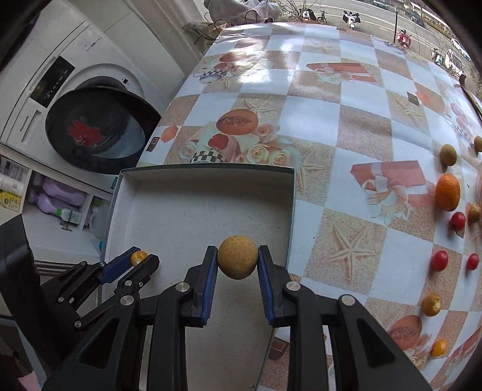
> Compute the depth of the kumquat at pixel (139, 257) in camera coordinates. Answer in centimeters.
16.9 centimeters
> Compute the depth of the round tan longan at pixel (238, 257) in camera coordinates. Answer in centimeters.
10.7 centimeters
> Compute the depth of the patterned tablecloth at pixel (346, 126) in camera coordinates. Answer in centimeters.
15.9 centimeters
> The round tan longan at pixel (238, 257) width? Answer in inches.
1.0 inches
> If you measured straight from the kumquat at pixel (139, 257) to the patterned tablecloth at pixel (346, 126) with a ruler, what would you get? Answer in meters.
0.260 meters
